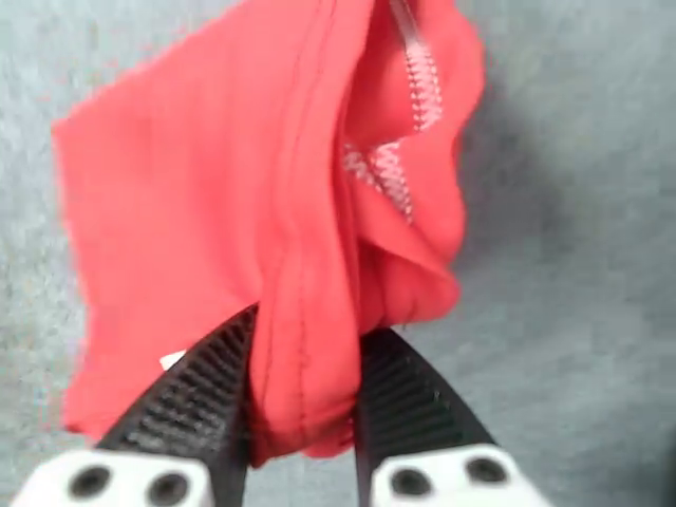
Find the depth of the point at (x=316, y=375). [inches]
4.0
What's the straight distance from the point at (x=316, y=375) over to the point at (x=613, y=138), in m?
0.152
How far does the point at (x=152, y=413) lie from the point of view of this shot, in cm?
8.8
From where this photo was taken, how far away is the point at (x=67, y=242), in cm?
22.7
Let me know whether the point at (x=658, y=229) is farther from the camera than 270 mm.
no
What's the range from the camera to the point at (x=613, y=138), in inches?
7.2
